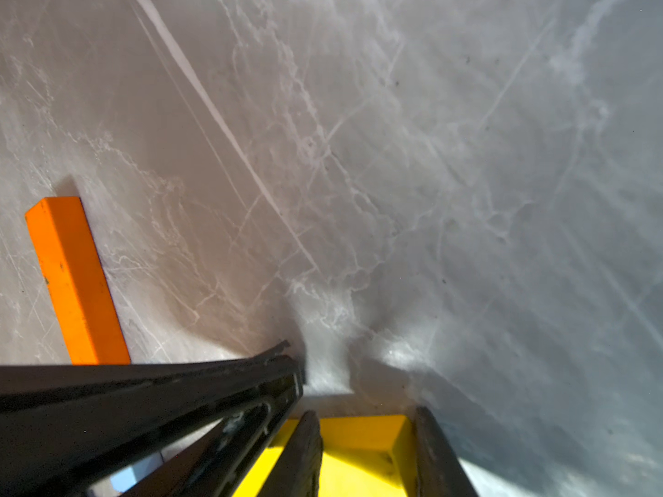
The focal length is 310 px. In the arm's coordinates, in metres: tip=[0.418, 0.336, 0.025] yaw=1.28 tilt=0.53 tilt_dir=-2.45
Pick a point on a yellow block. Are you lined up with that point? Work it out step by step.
Yellow block: at (366, 459)
Where the gripper would land: (370, 427)
Error right in the image ≈ 0.002 m
Error up in the image ≈ -0.005 m
Image right, in the arm's axes = (cos(yaw), sin(yaw)) = (cos(1.28), sin(1.28)) = (0.287, 0.958)
Image up, in the arm's axes = (-sin(yaw), cos(yaw)) = (-0.958, 0.287)
Move = error right × image right + error up × image up = 0.002 × (0.287, 0.958) + (-0.005) × (-0.958, 0.287) = (0.005, 0.000) m
Goal = tip + move = (0.418, 0.336) + (0.005, 0.000) = (0.423, 0.336) m
Length of the move = √(0.005² + 0.000²) = 0.005 m
Lined up (within 0.02 m)? 0.005 < 0.02, so yes
